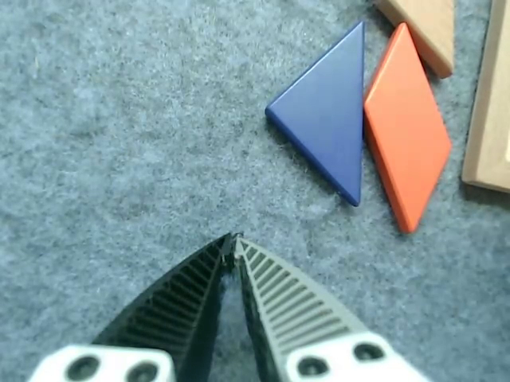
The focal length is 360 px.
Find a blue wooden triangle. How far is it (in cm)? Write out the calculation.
Location: (326, 119)
Edges: (265, 112), (362, 113)
Span in pixels = √((362 − 265)² + (113 − 112)²) = 97 px
Real span ≈ 3.4 cm
Depth = focal length × real span ÷ span in pixels = 360 × 3.4 ÷ 97 = 12.6 cm
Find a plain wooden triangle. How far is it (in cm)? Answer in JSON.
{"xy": [426, 27], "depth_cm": 12.7}
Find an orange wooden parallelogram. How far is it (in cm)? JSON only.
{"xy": [406, 131], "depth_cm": 12.7}
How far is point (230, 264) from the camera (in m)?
0.118
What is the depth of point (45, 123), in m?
0.130
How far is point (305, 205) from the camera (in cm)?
13.2
